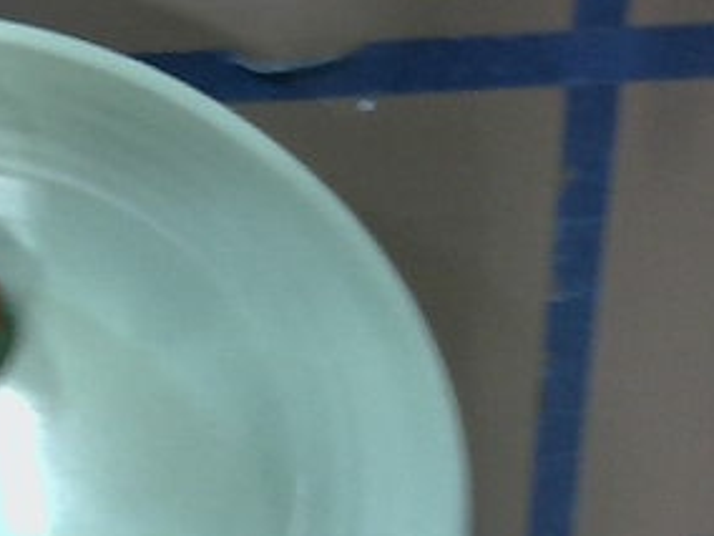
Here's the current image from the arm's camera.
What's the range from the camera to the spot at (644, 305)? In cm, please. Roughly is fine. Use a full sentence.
The camera sees the spot at (644, 305) at a depth of 23 cm.

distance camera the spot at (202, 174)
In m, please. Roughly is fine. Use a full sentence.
In this image, the depth of the spot at (202, 174) is roughly 0.19 m.

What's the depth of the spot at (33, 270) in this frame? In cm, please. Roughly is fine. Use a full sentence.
From the viewpoint of this photo, the spot at (33, 270) is 21 cm away.

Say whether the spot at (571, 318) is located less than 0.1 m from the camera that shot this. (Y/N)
N

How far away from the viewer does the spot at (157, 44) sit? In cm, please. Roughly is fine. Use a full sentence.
In camera coordinates, the spot at (157, 44) has a depth of 20 cm.

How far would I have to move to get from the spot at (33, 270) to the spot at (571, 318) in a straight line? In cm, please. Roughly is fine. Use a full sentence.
The spot at (33, 270) and the spot at (571, 318) are 10 cm apart.

